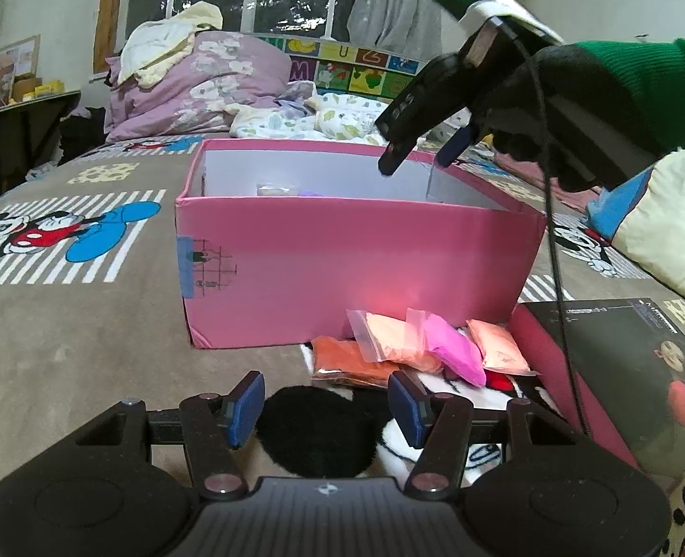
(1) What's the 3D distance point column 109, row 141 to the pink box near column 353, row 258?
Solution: Approx. 1117 millimeters.
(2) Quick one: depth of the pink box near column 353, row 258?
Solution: Approx. 224 millimeters.
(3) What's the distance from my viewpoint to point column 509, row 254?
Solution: Approx. 262 millimeters.
